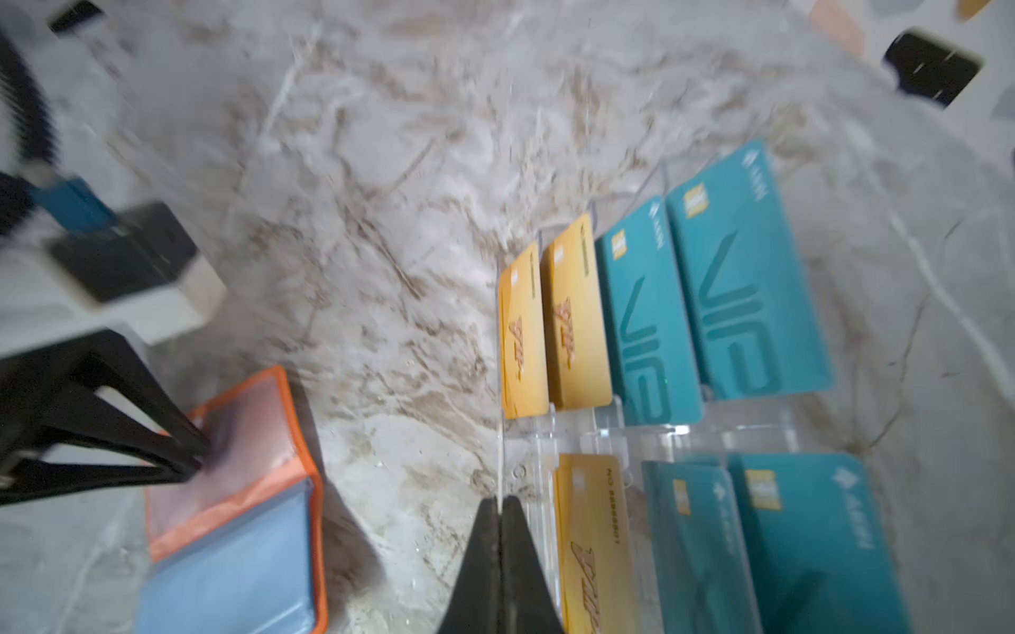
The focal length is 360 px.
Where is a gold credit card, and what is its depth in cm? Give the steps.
Pixel: (519, 294)
Edges: (516, 259), (526, 416)
Span in pixels = √((526 - 516)² + (416 - 259)²) = 157 px
Actual span ≈ 8.3 cm
Distance = focal length × actual span / span in pixels = 360 × 8.3 / 157 = 19.0 cm
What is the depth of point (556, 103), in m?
0.28
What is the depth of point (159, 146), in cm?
30.5
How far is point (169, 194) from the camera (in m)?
0.29
